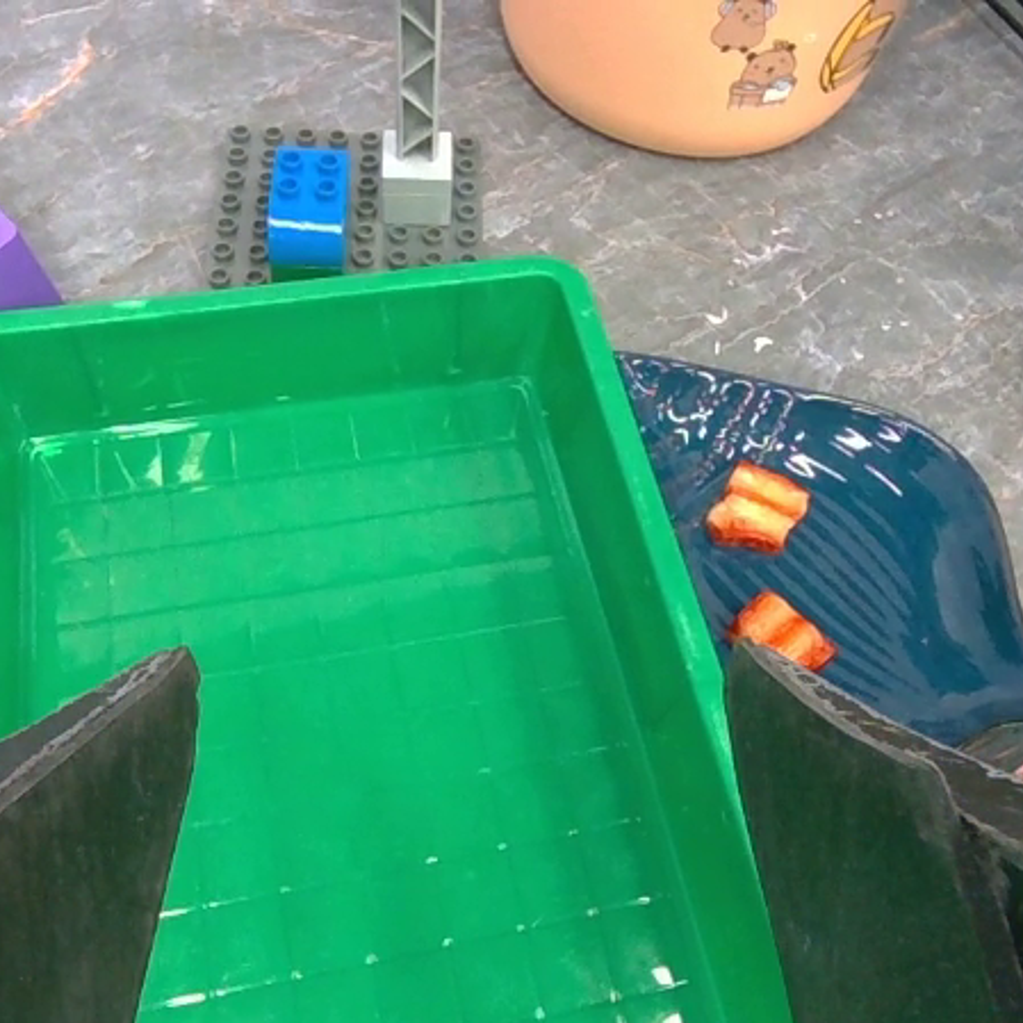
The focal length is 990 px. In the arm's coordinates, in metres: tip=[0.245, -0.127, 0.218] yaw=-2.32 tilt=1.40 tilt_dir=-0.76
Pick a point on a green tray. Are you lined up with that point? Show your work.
Green tray: at (308, 479)
Where the gripper would land, going straight down: (425, 917)
Error right in the picture ≈ -0.051 m
Error up in the picture ≈ 0.170 m
Picture right, in the arm's axes = (cos(yaw), sin(yaw)) = (cos(-2.32), sin(-2.32)) = (-0.681, -0.732)
Picture up, in the arm's axes = (-sin(yaw), cos(yaw)) = (0.732, -0.681)
Move = error right * picture right + error up * picture up = -0.051 * (-0.681, -0.732) + 0.170 * (0.732, -0.681) = (0.159, -0.078) m
Goal = tip + move = (0.245, -0.127) + (0.159, -0.078) = (0.404, -0.205) m
Length of the move = sqrt(0.159^2 + (-0.078)^2) = 0.177 m
Lined up (within 0.02 m)? 0.177 >= 0.02, so no
